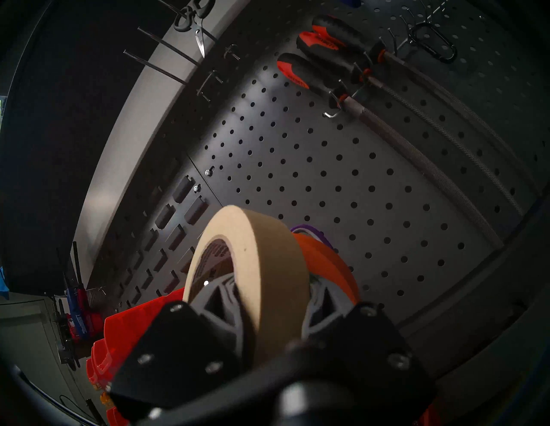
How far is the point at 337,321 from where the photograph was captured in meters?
0.076

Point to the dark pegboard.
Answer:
(327, 178)

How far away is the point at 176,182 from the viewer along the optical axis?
0.374m

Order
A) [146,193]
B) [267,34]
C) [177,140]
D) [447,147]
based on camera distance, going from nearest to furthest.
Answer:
[447,147] < [267,34] < [177,140] < [146,193]

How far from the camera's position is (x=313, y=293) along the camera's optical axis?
3.72 inches

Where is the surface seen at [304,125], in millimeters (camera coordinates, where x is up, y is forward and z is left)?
(108, 257, -41)

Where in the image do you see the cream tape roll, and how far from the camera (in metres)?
(267, 253), 0.093 metres

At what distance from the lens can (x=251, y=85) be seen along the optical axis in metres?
0.296

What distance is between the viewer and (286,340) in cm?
7.8

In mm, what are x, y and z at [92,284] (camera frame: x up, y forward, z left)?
(-243, 602, 596)

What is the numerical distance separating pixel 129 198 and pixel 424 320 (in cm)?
57.8

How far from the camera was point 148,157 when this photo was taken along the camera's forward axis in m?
0.423

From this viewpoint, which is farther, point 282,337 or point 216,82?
point 216,82

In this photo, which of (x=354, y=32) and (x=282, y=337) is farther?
(x=354, y=32)

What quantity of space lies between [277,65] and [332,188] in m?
0.172

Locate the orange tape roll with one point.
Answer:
(327, 258)

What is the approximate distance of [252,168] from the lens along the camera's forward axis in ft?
0.964

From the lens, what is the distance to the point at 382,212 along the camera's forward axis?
0.212 metres

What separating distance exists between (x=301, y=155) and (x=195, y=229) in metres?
0.211

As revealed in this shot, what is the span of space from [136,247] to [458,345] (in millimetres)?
567
